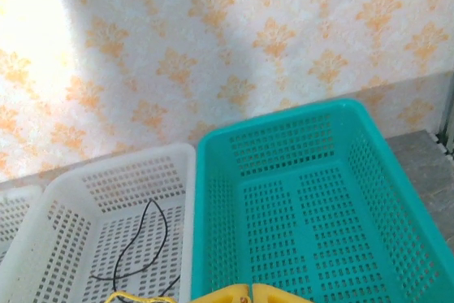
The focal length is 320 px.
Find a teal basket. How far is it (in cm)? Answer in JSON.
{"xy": [310, 210], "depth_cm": 49.4}
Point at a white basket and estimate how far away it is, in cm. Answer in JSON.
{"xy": [86, 215], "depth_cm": 55.9}
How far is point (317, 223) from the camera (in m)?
0.474
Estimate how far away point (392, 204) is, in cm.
38.6
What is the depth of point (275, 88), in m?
0.489
